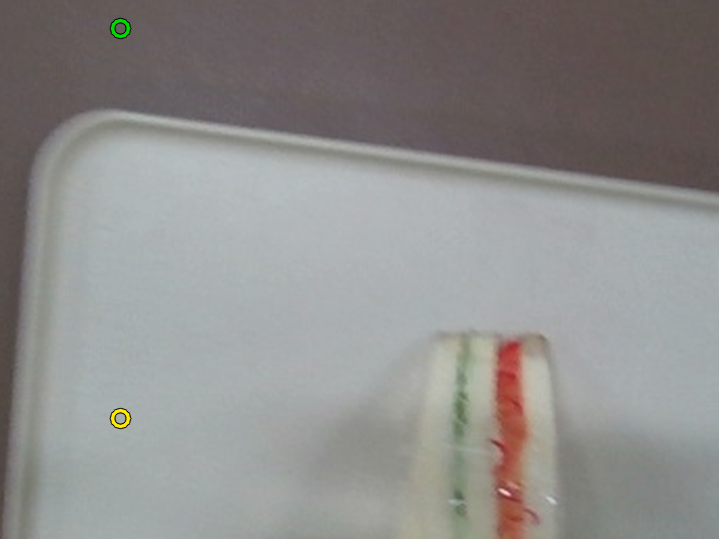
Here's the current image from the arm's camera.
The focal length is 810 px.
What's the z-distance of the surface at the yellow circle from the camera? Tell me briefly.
It's 0.359 m away.
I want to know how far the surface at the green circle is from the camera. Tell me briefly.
0.359 m, roughly.
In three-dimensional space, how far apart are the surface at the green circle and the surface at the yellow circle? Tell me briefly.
~0.166 m
